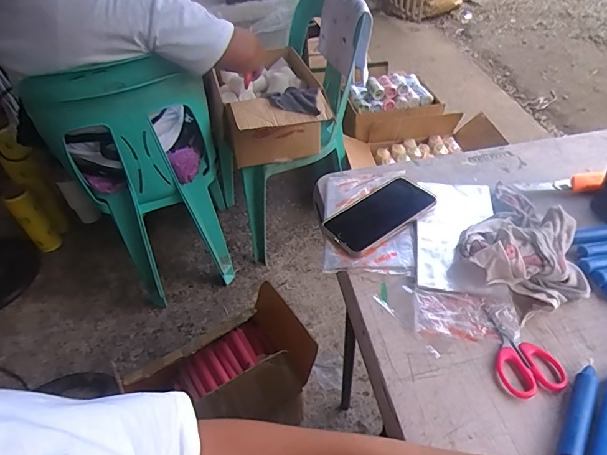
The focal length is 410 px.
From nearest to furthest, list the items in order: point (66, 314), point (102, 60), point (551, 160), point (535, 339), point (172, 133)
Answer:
point (535, 339)
point (551, 160)
point (102, 60)
point (172, 133)
point (66, 314)

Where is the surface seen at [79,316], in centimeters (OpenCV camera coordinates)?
(-74.7, 29.7, 138.0)

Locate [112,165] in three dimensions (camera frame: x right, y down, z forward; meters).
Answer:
(-0.473, -0.152, 1.024)

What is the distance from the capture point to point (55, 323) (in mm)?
1365

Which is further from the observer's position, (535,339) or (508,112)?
(508,112)

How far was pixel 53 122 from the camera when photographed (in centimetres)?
89.6

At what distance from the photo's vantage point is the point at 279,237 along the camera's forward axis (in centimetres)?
156.4

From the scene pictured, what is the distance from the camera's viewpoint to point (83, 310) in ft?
4.554

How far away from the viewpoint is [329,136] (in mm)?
1281

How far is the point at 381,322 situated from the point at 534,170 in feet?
1.264

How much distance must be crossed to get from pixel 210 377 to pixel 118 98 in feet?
2.431

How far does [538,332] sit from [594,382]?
0.069 metres

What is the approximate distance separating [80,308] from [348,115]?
1174 mm

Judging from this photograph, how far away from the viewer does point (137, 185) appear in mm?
1078

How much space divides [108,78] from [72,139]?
0.750 feet

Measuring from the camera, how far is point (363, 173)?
2.129ft

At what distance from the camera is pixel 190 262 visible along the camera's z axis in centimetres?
150.2

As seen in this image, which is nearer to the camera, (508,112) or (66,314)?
(66,314)

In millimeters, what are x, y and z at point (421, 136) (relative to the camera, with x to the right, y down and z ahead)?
(460, -355, 1607)

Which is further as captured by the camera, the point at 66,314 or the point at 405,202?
the point at 66,314

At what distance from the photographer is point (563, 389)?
397mm

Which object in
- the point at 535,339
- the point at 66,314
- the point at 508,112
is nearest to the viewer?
the point at 535,339

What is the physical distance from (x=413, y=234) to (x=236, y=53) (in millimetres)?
575
